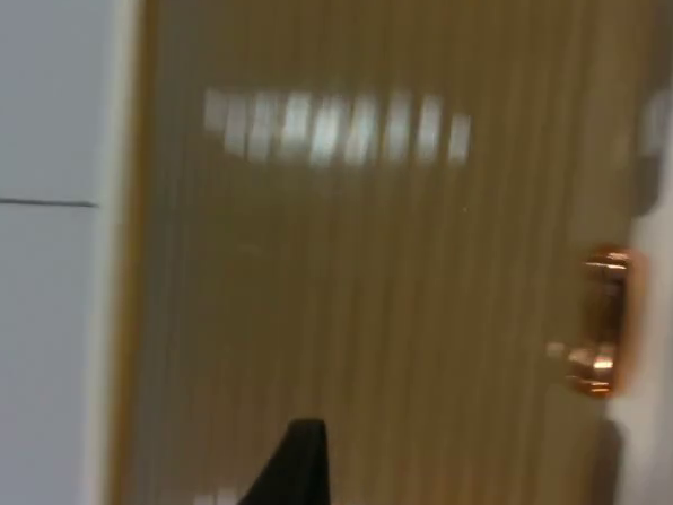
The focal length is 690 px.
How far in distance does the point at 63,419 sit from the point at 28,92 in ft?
0.59

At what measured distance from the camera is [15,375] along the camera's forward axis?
389 millimetres

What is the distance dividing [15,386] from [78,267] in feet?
0.25

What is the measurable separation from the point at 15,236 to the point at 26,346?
0.06 m

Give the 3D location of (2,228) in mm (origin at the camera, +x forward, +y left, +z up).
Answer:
(387, 183, 13)

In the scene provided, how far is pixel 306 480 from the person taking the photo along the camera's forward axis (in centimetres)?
9.4

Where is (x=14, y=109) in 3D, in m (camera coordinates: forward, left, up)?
(0.383, 0.174, 0.077)

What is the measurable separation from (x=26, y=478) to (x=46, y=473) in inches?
0.48

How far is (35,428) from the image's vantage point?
389 mm

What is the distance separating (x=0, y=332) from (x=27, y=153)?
0.329 ft

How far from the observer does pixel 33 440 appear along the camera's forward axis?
1.277 feet

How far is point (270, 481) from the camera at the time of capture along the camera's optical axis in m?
0.10

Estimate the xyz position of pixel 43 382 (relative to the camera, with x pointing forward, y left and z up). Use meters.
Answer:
(0.388, 0.162, -0.072)

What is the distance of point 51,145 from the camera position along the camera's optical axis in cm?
38.2

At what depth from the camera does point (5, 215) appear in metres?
0.39

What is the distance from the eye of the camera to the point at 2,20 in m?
0.38

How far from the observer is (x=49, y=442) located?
1.274ft

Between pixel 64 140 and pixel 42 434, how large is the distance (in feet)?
0.53
